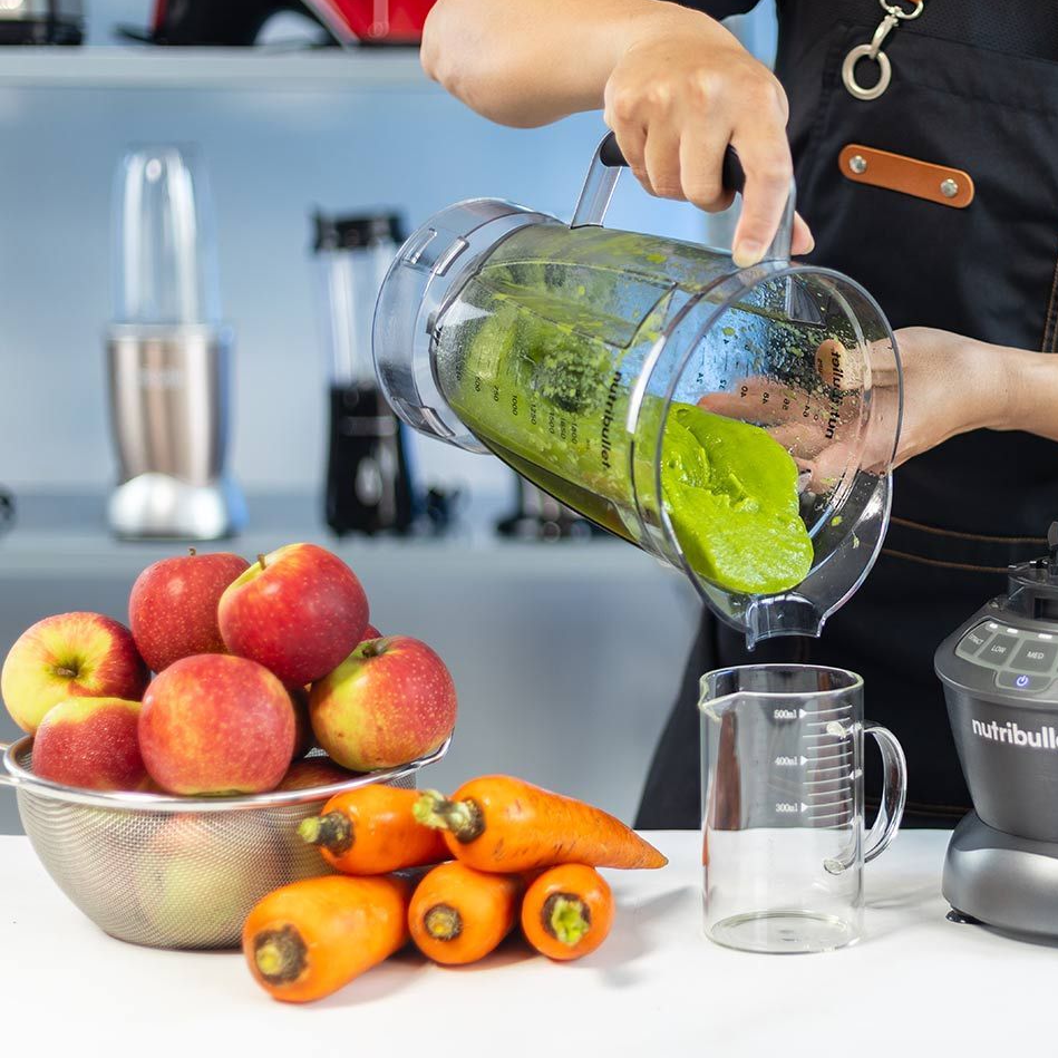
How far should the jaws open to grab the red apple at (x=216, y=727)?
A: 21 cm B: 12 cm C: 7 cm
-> C: 7 cm
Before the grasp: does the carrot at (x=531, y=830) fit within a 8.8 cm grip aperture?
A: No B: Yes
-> B: Yes
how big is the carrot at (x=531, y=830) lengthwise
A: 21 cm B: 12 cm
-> B: 12 cm
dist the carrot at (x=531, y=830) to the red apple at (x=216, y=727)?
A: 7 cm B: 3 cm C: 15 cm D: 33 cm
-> C: 15 cm
